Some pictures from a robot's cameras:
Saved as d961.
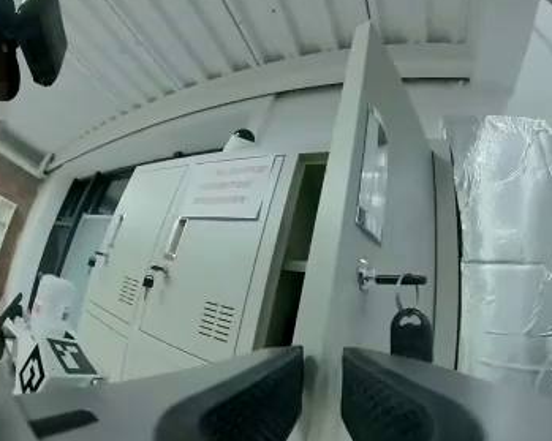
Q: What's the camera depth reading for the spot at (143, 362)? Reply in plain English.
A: I'd estimate 44 cm.
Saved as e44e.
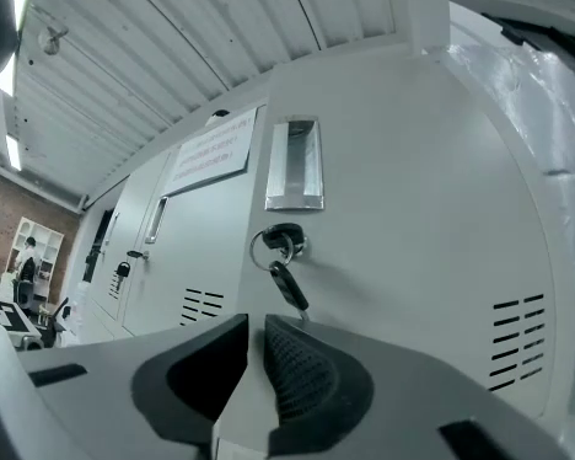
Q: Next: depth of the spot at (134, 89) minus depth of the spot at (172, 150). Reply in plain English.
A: By about 60 cm.
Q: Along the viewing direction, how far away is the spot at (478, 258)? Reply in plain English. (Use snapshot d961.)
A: I'd say 28 cm.
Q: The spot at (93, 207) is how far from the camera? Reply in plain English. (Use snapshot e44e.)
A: It's 256 cm away.
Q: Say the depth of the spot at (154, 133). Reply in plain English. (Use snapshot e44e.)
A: Depth: 151 cm.
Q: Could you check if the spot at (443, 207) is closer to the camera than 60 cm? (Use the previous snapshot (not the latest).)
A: Yes.
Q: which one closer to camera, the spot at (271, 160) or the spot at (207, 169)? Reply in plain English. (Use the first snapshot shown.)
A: The spot at (271, 160), it seems.
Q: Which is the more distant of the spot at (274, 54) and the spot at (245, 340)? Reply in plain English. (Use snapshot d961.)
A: That would be the spot at (274, 54).
